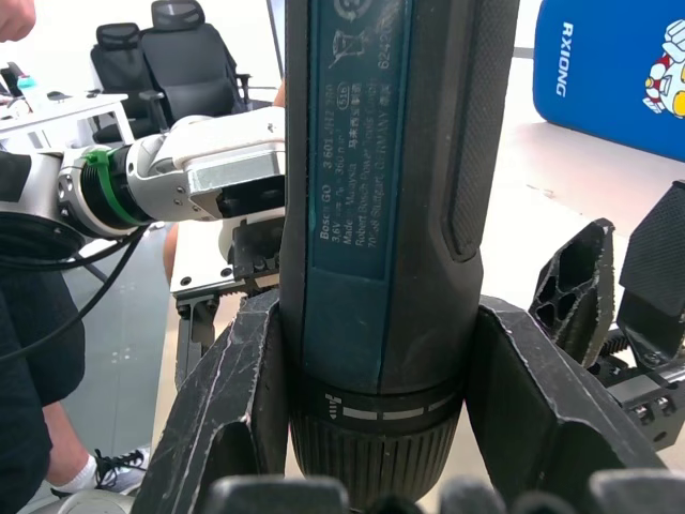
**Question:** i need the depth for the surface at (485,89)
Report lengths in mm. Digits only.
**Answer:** 59

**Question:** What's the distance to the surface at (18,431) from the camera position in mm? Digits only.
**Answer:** 615

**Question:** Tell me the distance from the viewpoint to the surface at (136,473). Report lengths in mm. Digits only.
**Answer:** 938

